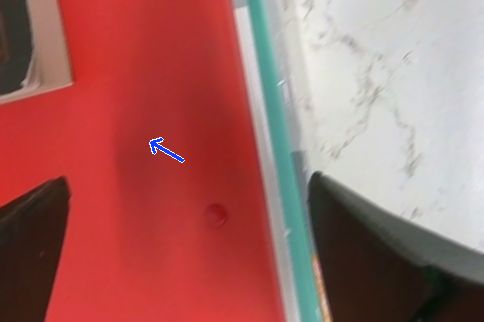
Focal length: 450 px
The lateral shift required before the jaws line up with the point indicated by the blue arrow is 14 millimeters left.
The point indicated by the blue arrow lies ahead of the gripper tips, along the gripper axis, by 31 millimeters.
